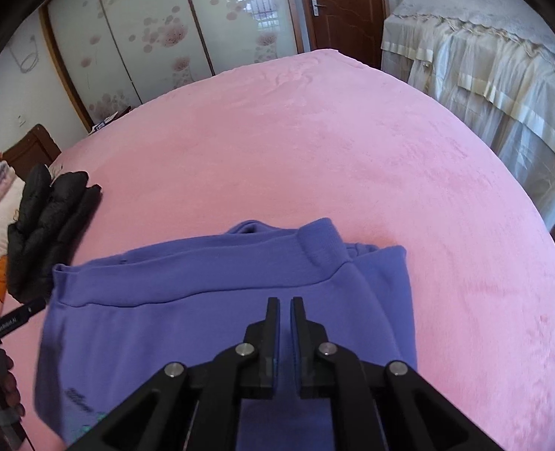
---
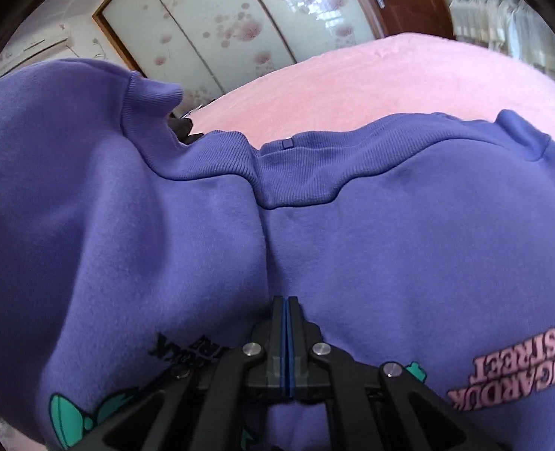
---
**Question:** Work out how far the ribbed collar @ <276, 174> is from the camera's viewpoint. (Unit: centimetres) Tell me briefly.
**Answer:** Estimated at 16.2cm.

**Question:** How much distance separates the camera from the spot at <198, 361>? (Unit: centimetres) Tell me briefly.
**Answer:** Its depth is about 7.3cm.

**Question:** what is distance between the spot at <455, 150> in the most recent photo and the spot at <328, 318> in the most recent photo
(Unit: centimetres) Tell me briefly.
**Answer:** About 10.9cm.

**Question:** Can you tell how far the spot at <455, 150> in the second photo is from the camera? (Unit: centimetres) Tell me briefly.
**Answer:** Roughly 8.9cm.

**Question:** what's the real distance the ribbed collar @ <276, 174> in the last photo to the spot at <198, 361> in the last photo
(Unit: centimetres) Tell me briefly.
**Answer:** 12.8cm or so.

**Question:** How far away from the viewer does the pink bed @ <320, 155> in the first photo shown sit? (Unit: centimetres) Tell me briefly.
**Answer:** I'd estimate 31.1cm.

